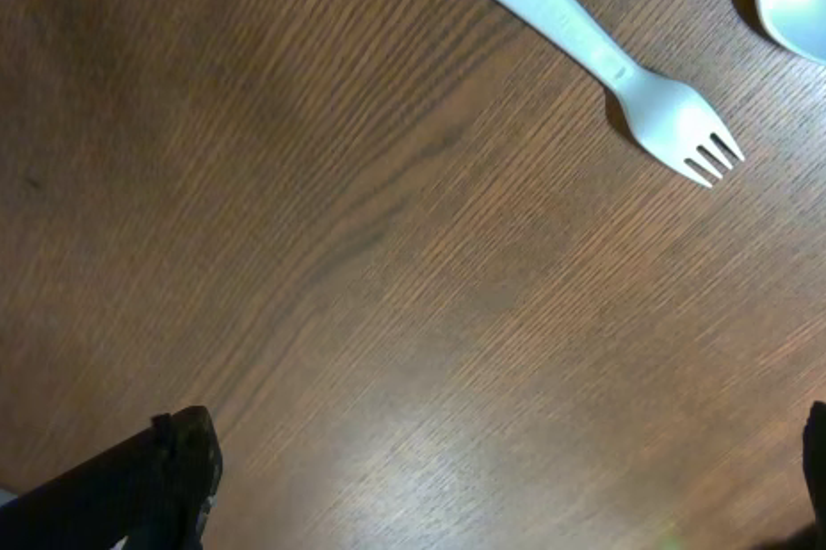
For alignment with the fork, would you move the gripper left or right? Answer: Right.
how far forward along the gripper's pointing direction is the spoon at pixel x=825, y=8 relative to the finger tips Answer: 12.9 cm.
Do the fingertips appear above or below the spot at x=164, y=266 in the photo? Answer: Below.
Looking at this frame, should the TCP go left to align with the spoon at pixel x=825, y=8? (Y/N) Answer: N.
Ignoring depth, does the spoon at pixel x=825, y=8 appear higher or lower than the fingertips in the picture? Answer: Higher.
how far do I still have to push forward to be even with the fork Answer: 12.8 cm.
